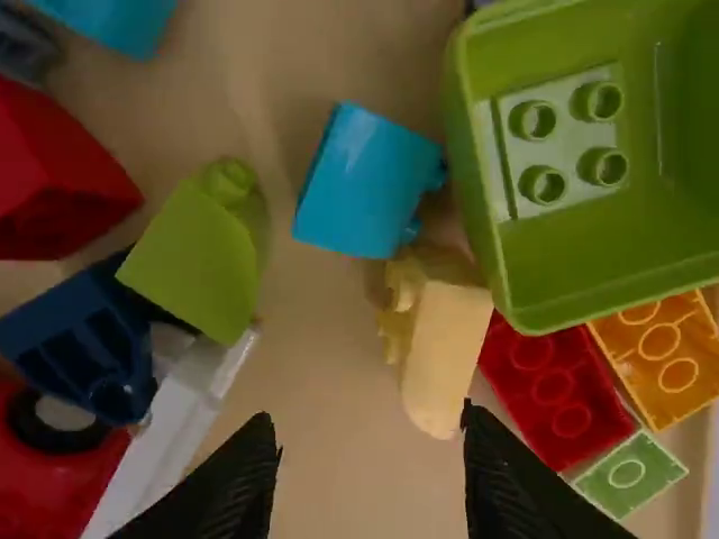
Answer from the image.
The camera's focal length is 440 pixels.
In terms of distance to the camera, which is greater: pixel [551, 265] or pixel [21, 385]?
Pixel [21, 385].

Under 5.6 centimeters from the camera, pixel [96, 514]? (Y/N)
N.

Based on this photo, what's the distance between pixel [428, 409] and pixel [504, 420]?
5.7 centimeters.

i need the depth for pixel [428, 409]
12.2 centimeters.

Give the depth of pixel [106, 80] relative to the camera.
11.3 centimeters.

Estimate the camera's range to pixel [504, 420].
16.5 centimeters.

